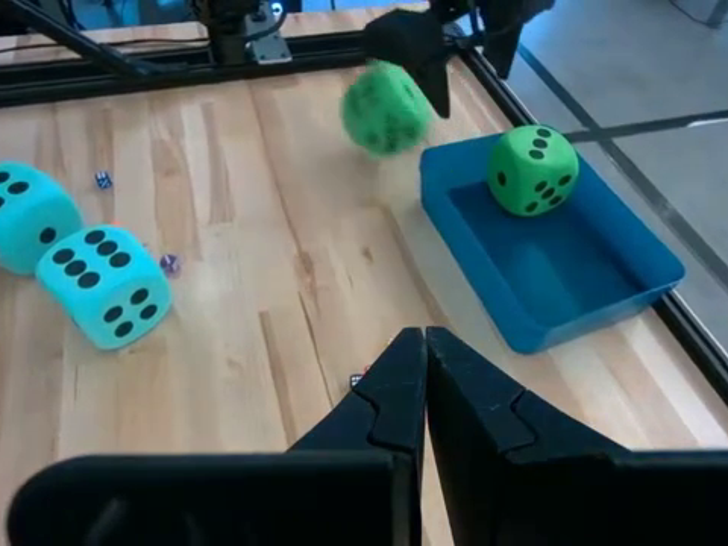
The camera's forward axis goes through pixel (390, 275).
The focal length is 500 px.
xyz of the dice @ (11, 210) relative to the camera, in inches, axes x right, y up, z backward.
(-13.5, 2.1, -17.6)
How many inches is the die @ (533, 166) from the camera along each axis? The axes are x right, y up, z backward; give signed x, y, z.
(6.3, 4.5, -21.4)
